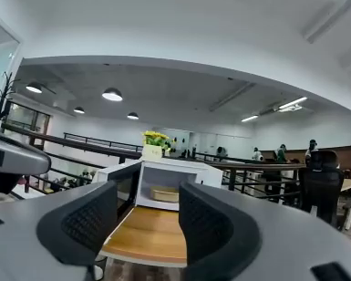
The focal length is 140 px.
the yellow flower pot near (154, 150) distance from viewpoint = 83.7cm
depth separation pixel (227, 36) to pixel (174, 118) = 372.1cm
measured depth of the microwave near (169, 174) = 93.3cm
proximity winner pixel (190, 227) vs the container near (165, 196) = pixel (190, 227)
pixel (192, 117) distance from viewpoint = 542.2cm
